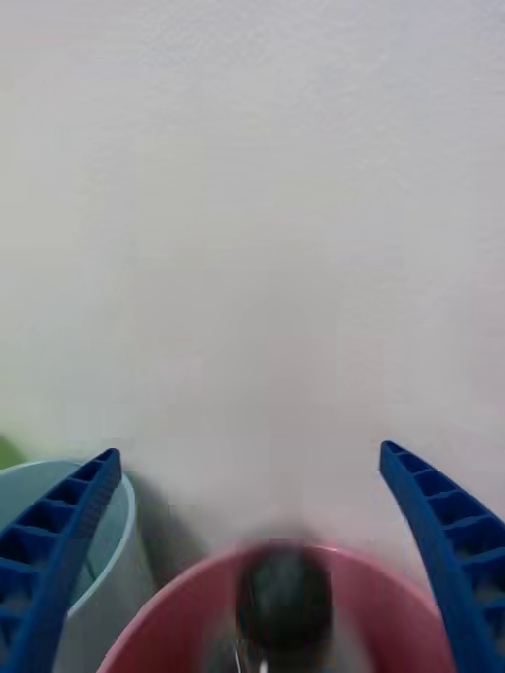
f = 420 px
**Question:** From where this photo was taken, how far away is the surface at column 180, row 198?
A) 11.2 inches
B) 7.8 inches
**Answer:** B

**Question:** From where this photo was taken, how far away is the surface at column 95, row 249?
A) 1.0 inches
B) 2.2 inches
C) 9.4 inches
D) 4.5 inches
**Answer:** C

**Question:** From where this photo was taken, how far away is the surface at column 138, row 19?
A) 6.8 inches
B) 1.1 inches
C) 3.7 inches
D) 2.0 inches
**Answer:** A

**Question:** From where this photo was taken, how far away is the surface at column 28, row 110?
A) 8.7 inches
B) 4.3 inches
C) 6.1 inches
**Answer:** A

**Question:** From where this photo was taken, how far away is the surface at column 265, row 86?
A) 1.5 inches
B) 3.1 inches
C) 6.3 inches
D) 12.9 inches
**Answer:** C

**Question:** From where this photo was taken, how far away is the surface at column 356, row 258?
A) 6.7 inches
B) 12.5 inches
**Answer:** A

